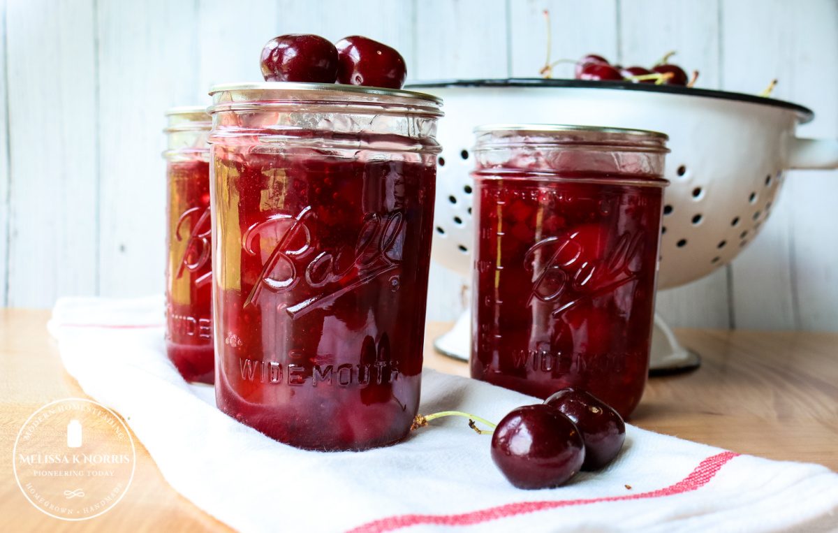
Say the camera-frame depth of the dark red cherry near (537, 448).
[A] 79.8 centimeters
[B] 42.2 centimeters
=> B
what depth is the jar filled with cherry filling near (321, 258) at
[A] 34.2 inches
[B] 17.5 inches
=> B
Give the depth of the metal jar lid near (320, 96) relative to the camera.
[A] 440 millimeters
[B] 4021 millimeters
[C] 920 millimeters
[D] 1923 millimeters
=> A
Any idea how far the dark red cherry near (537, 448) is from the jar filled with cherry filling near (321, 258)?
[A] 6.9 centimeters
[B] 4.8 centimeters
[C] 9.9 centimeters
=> C
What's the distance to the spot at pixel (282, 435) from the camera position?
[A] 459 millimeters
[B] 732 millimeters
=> A
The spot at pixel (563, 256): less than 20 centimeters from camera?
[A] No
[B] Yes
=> A
